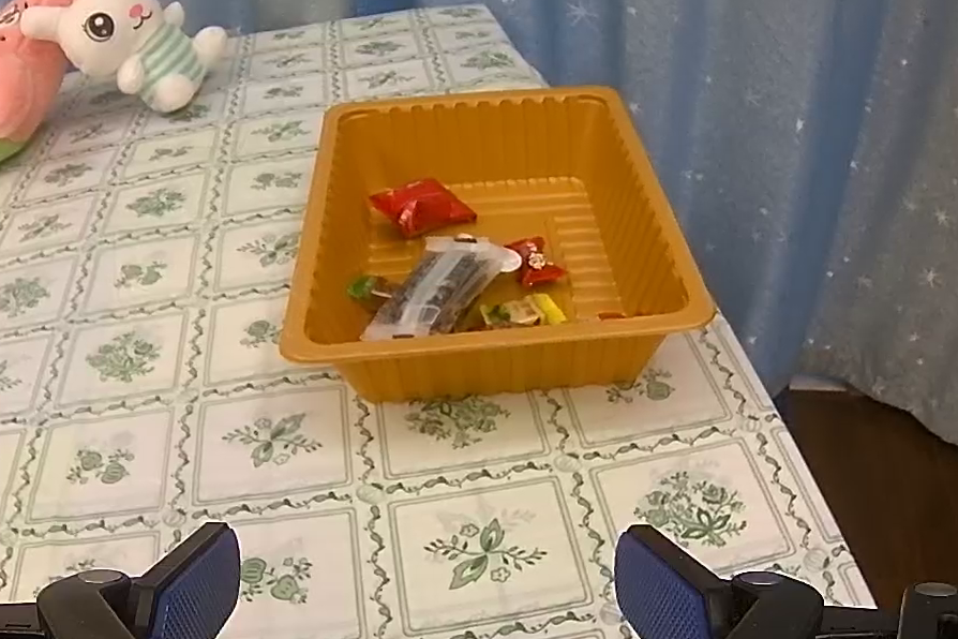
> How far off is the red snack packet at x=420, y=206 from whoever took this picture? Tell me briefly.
531 mm or so.
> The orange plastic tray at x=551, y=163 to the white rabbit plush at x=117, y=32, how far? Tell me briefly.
~421 mm
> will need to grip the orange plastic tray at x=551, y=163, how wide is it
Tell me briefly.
211 mm wide.
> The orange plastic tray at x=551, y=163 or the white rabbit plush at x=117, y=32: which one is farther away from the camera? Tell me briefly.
The white rabbit plush.
